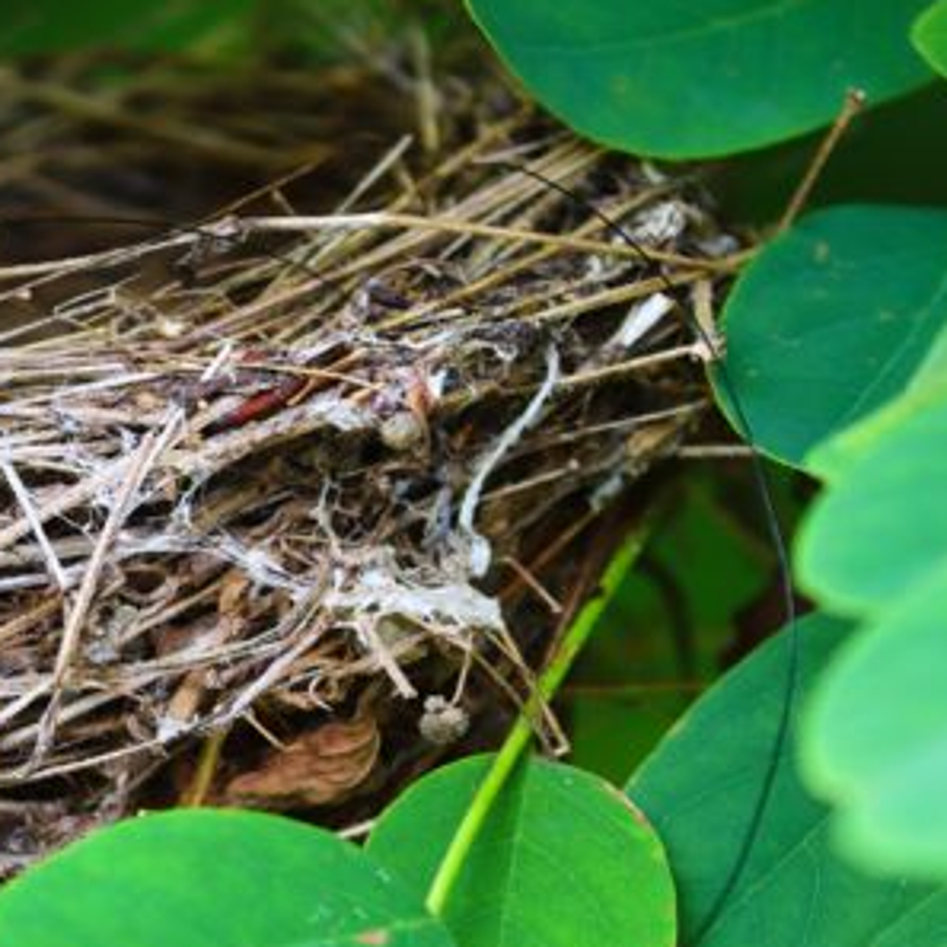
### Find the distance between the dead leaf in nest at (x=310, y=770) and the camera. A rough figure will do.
Approximately 11 inches.

